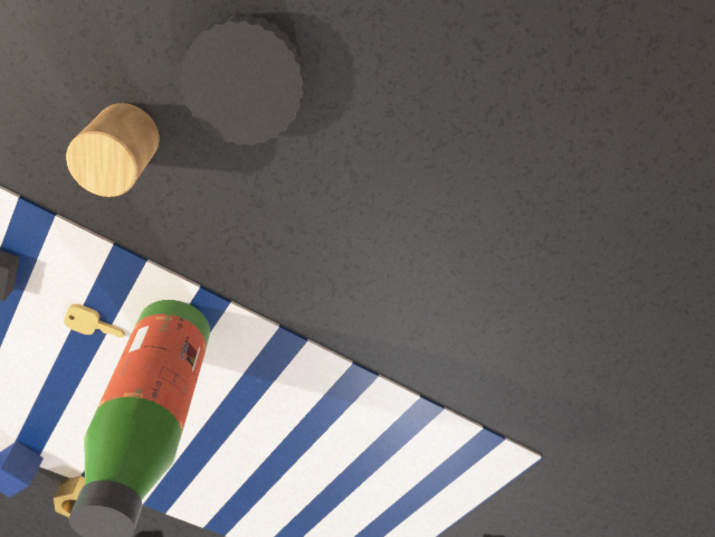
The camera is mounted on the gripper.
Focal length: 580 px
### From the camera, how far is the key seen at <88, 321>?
36.6 centimetres

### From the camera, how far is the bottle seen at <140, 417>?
28.3 centimetres

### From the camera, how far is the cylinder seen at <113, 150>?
26.4 centimetres

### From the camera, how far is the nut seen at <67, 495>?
44.6 centimetres

